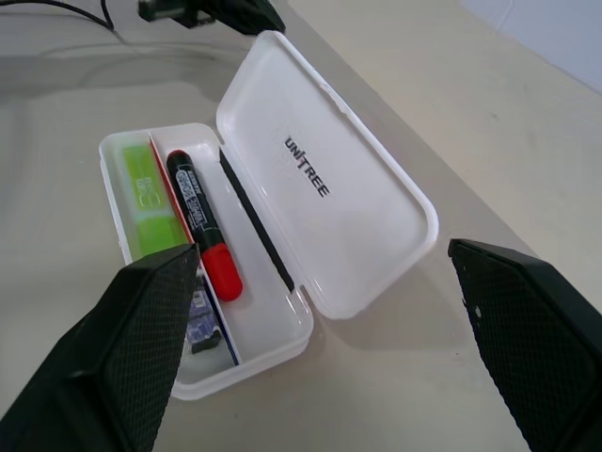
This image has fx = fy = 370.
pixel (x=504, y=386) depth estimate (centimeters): 8
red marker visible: Y
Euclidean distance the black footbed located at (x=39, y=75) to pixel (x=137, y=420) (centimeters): No black footbed in view
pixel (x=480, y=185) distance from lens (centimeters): 36
